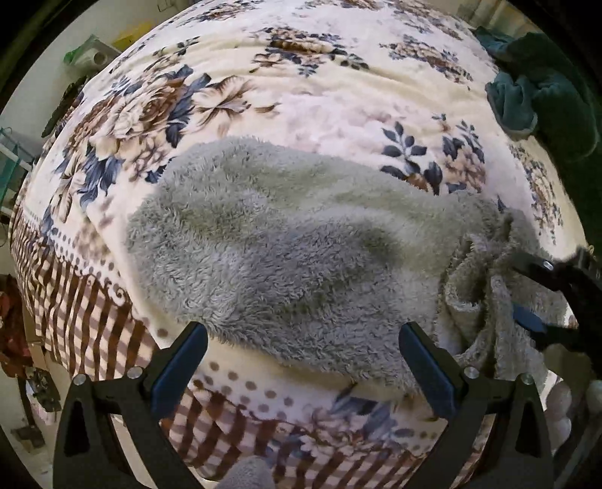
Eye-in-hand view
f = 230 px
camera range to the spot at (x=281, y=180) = 8.0in
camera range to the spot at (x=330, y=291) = 7.2in
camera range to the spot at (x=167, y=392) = 2.5in
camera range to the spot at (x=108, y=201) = 8.6in
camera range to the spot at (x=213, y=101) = 10.0in
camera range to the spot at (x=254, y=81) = 10.4in
